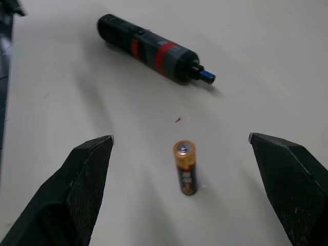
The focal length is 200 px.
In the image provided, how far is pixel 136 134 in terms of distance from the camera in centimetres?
18.8

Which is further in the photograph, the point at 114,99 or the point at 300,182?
the point at 114,99

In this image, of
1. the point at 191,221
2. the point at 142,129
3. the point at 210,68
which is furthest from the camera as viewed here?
the point at 210,68

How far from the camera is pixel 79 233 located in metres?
0.06

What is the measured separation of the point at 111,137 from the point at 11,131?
164 millimetres

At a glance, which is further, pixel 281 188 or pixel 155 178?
pixel 155 178

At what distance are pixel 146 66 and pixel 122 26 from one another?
5.6 centimetres

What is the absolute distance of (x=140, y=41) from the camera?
0.23 m

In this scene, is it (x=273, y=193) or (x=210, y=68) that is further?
(x=210, y=68)

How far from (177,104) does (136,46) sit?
0.09m

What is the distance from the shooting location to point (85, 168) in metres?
0.07

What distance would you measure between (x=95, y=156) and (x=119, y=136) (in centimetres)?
11.3

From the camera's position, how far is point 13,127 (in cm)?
20.5

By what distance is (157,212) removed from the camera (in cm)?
14.6

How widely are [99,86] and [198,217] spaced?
0.555 feet

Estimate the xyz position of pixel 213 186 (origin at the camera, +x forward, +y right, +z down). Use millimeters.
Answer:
(152, 39, 48)

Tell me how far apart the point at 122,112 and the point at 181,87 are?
7.0 centimetres

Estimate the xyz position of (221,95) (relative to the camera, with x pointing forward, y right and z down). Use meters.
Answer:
(0.210, 0.063, -0.028)

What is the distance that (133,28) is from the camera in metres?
0.24

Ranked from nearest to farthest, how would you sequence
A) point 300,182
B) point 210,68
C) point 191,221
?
point 300,182
point 191,221
point 210,68

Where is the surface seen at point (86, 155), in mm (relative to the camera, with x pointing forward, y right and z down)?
(72, -27, 12)

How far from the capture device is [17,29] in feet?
1.04

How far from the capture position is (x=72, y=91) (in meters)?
0.23
